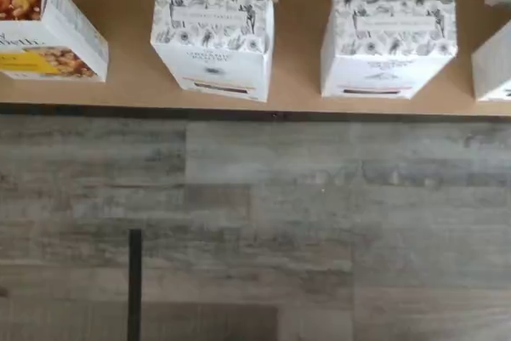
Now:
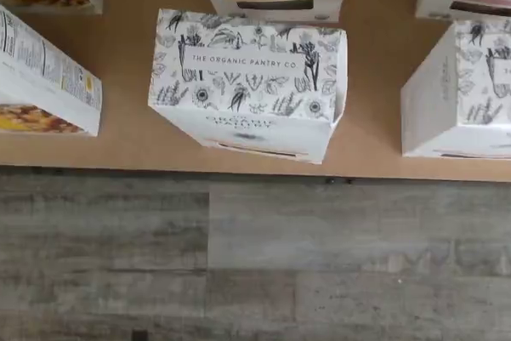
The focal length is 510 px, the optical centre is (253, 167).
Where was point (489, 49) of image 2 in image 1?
[354, 10]
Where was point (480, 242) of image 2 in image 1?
[379, 162]
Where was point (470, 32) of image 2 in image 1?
[344, 1]
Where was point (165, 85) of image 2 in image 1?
[161, 30]
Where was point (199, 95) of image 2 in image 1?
[182, 37]
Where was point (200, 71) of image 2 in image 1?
[183, 21]
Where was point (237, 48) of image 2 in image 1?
[206, 7]
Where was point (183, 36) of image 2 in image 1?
[172, 0]
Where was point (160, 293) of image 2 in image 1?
[150, 202]
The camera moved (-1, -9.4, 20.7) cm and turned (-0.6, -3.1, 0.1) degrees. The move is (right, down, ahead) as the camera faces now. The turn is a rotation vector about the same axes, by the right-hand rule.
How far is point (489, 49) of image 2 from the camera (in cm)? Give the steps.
Match in image 1: (354, 10)
Lens distortion: small
Without the rotation = (354, 10) rotated by (0.6, 3.1, -0.1) degrees = (383, 2)
Parallax in x = 383 - 489 = -106 px
Pixels from centre = 383 - 253 = 130 px
Depth = (focal length × move right - pixels from centre × move ahead) / parallax = (510 × (-1) - 130 × 20.7) / (-106) = (-510 - 2691) / (-106) = -3201 / (-106) = 30.2 cm
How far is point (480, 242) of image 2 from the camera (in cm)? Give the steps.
Match in image 1: (379, 162)
Lens distortion: small
Without the rotation = (379, 162) rotated by (0.6, 3.1, -0.1) degrees = (409, 156)
Parallax in y = 156 - 242 = -86 px
Pixels from centre = 156 - 167 = -11 px
Depth = (focal length × move down - pixels from centre × move ahead) / parallax = (510 × (-9.4) - (-11) × 20.7) / (-86) = (-4794 - (-227.7)) / (-86) = -4566.3 / (-86) = 53.1 cm
